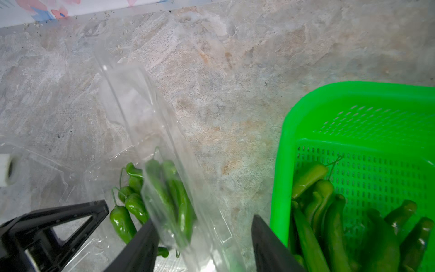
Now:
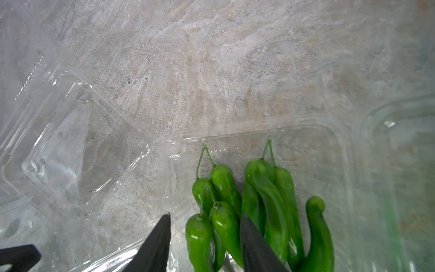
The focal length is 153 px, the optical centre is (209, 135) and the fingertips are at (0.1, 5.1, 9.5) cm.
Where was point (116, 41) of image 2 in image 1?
[44, 112]
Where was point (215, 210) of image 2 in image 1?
[126, 199]
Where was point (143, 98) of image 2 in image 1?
[71, 145]
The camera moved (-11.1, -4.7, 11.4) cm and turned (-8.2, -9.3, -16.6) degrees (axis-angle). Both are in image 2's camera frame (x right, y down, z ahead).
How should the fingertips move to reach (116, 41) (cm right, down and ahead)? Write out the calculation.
Match in image 1: (44, 112)
Lens distortion: small, but non-square pixels can throw off triangulation
Depth by eye ≈ 22.0 cm
Right of the camera ≈ -13.4 cm
Down from the camera ≈ -12.7 cm
Offset = (right, down, depth) - fingertips = (-13.4, -12.7, 22.0) - (0.1, 5.1, 9.5) = (-13.5, -17.8, 12.5) cm
Between the fingers? no
